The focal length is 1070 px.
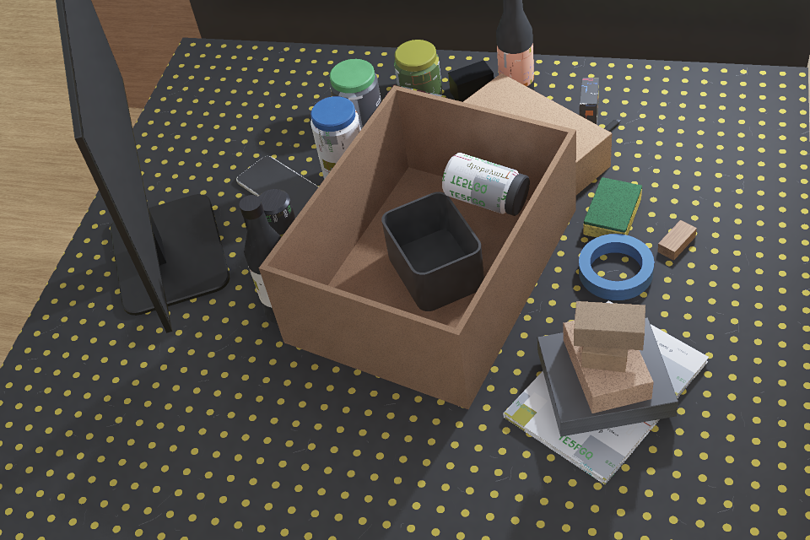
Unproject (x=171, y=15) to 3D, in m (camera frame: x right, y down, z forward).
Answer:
(-0.599, -0.653, 2.743)

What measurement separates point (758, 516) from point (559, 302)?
0.414 metres

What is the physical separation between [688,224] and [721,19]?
1.622 feet

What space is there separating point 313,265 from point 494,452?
15.26 inches

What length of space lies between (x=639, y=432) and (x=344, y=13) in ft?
3.501

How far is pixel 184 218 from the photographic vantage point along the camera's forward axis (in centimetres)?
175.4

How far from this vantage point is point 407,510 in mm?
1375

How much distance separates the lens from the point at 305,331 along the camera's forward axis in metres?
1.516

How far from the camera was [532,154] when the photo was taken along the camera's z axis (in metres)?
1.617

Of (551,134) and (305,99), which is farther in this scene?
(305,99)

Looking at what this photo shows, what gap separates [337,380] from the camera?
4.987 feet

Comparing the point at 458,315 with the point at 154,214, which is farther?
the point at 154,214

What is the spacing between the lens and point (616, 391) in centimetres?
135.3

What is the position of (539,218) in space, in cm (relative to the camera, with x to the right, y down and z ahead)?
(19.0, -7.2, 150.9)

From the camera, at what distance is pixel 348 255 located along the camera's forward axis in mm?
1667

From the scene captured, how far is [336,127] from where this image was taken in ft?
5.411

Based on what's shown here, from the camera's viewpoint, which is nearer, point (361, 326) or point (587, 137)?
point (361, 326)

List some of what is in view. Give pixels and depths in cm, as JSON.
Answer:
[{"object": "block", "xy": [469, 80], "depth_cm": 184.2}, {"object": "jar", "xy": [485, 184], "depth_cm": 155.0}]
